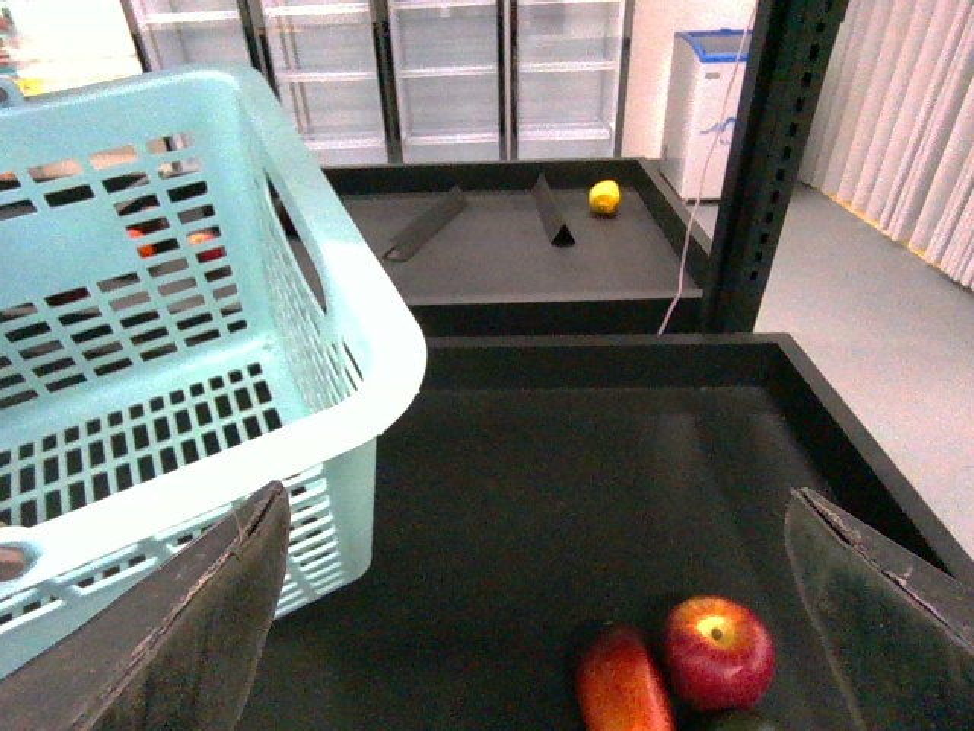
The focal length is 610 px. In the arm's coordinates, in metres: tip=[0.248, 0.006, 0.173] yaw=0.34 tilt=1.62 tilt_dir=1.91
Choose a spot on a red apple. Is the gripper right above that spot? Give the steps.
Red apple: pixel (719, 654)
Spot straight below the gripper: below the image
Offset right in the image ≈ 0.149 m
Offset up in the image ≈ 0.215 m
Image right, in the arm's axes = (cos(yaw), sin(yaw)) = (cos(0.34), sin(0.34)) = (0.943, 0.333)
Image up, in the arm's axes = (-sin(yaw), cos(yaw)) = (-0.333, 0.943)
Move = offset right · image right + offset up · image up = 0.149 · (0.943, 0.333) + 0.215 · (-0.333, 0.943) = (0.069, 0.252) m
Goal = tip + move = (0.248, 0.006) + (0.069, 0.252) = (0.317, 0.258) m
Distance to move = √(0.069² + 0.252²) = 0.261 m
Lined up (within 0.02 m)? 0.261 ≥ 0.02, so no
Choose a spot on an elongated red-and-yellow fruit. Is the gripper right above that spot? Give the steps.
Elongated red-and-yellow fruit: pixel (623, 687)
Spot straight below the gripper: below the image
Offset right in the image ≈ 0.078 m
Offset up in the image ≈ 0.198 m
Image right, in the arm's axes = (cos(yaw), sin(yaw)) = (cos(0.34), sin(0.34)) = (0.943, 0.333)
Image up, in the arm's axes = (-sin(yaw), cos(yaw)) = (-0.333, 0.943)
Move = offset right · image right + offset up · image up = 0.078 · (0.943, 0.333) + 0.198 · (-0.333, 0.943) = (0.008, 0.213) m
Goal = tip + move = (0.248, 0.006) + (0.008, 0.213) = (0.256, 0.219) m
Distance to move = √(0.008² + 0.213²) = 0.213 m
Lined up (within 0.02 m)? 0.213 ≥ 0.02, so no
